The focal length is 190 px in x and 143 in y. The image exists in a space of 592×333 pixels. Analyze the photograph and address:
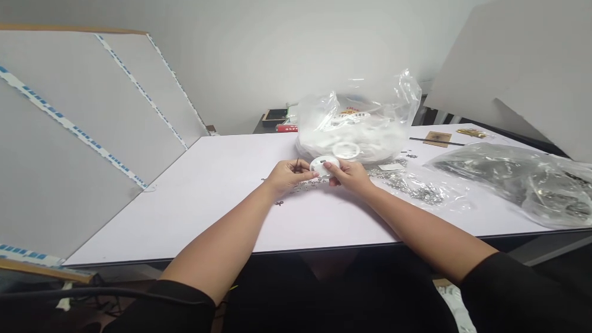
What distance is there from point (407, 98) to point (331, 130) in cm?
19.1

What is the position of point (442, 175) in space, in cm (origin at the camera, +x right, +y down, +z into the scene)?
(39.1, 3.1, 48.0)

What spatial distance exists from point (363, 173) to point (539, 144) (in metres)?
0.81

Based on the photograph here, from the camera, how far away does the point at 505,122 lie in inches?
28.05

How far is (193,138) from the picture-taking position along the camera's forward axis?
783 millimetres

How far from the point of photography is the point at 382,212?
34.7 cm

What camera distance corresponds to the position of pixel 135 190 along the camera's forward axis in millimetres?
522

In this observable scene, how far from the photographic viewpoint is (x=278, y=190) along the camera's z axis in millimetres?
388

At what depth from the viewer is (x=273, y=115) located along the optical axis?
4.501 feet

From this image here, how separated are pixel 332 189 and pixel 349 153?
128 mm

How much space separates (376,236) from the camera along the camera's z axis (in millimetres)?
360

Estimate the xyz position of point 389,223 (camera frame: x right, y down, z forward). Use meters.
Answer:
(0.170, 0.136, 0.344)

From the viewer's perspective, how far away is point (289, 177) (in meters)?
0.38

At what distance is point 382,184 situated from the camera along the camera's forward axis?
1.522 feet

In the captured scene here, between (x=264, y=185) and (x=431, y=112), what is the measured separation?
1.72m

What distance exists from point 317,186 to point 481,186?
0.39 meters

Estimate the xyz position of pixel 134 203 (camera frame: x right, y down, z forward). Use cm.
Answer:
(-39.4, 11.9, 49.7)
